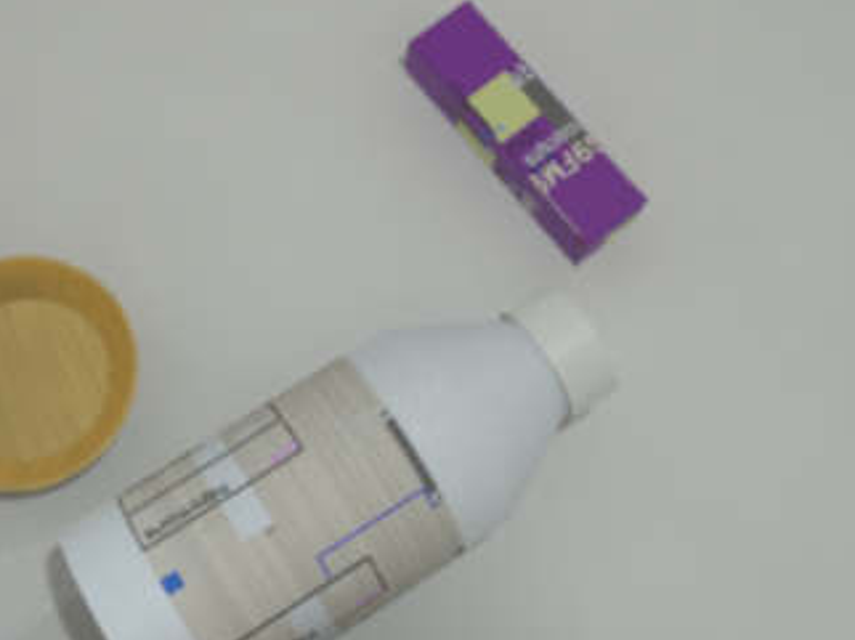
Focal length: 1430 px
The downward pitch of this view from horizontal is 76 degrees.
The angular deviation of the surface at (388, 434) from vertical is 86 degrees.
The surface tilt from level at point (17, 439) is 0 degrees.
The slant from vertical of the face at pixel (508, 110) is 90 degrees.
